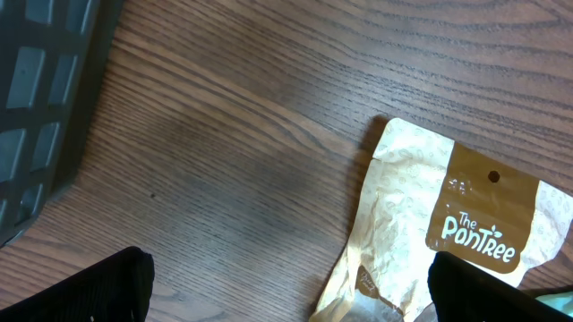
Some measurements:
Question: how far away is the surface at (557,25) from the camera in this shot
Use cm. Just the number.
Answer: 18.1

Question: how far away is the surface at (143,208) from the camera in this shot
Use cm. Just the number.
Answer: 21.2

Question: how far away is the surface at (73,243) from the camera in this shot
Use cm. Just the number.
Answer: 21.9

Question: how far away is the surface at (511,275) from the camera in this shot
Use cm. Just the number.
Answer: 18.4

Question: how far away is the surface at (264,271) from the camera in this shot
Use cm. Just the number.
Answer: 22.0

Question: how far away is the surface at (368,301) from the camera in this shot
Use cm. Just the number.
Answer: 20.6

